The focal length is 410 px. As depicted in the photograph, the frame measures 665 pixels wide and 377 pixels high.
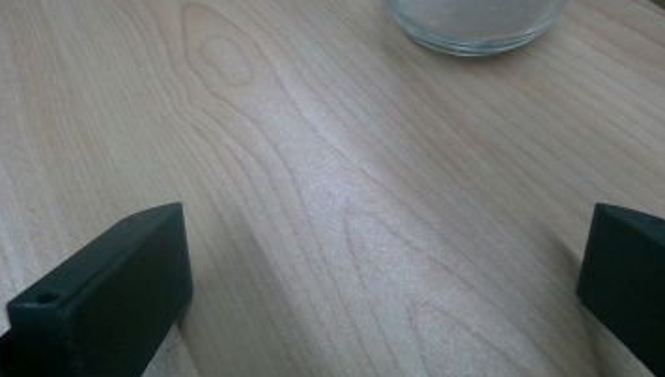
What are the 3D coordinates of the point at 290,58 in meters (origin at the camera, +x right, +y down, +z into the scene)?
(-0.017, -0.054, 0.169)

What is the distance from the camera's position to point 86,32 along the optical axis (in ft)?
0.60

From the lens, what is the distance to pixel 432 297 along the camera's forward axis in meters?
0.12

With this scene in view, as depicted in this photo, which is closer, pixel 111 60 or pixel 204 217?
pixel 204 217

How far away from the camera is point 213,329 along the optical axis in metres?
0.12

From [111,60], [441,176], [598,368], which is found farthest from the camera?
[111,60]

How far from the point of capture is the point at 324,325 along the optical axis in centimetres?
11.9

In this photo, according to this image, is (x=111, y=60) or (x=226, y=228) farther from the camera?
(x=111, y=60)

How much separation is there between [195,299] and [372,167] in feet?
0.24

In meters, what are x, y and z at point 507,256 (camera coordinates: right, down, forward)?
(0.055, 0.021, 0.125)

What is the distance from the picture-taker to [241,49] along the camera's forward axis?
173 millimetres

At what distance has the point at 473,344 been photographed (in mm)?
113

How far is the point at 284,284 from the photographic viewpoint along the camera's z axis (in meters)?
0.12

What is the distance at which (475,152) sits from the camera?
145 millimetres

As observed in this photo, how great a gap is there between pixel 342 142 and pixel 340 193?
2.0cm

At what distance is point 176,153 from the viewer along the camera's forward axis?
0.497ft

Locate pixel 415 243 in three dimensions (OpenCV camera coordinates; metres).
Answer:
(0.027, 0.018, 0.129)

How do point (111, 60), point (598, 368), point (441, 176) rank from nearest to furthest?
point (598, 368)
point (441, 176)
point (111, 60)

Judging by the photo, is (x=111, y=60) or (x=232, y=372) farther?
(x=111, y=60)

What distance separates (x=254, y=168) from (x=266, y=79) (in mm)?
41

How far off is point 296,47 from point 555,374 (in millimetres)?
148

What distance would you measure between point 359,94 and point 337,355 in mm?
96

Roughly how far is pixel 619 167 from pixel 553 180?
24mm
